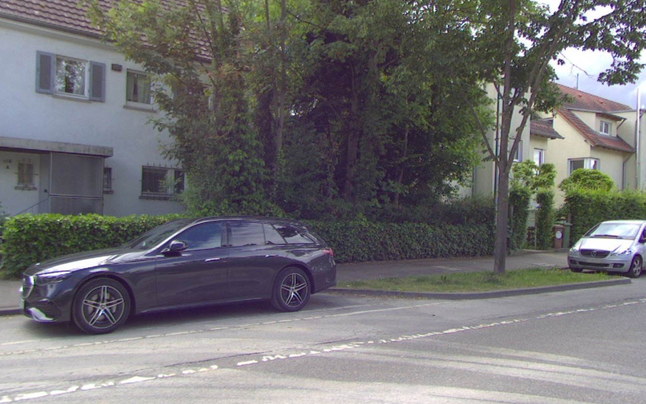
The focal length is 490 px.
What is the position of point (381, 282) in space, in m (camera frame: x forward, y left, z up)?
(10.28, -1.20, -1.61)

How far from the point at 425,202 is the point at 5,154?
13.6m

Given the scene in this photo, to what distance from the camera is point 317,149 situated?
1402 centimetres

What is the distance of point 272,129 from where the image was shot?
616 inches

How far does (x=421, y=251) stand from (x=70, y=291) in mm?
12024

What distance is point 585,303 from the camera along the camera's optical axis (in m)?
8.87

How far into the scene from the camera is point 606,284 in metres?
11.7

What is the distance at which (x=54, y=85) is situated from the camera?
574 inches

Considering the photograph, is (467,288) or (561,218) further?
(561,218)

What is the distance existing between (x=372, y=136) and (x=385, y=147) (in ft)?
5.32

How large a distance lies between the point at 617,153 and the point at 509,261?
24.9 meters

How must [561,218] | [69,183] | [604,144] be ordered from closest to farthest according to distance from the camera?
[69,183] → [561,218] → [604,144]

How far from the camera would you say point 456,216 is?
58.9ft

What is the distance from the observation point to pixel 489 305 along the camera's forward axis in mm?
8564

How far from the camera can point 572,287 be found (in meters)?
11.0

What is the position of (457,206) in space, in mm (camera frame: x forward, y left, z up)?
(17110, -4511, -159)

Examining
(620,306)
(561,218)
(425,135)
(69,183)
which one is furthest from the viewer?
(561,218)

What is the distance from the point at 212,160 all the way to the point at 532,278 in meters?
8.07

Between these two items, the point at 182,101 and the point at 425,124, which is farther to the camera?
the point at 425,124

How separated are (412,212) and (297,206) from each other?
4221 mm

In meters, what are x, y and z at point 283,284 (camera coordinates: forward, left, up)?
(7.76, 0.63, -1.25)

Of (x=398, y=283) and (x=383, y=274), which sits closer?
(x=398, y=283)

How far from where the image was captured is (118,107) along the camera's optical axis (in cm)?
1554
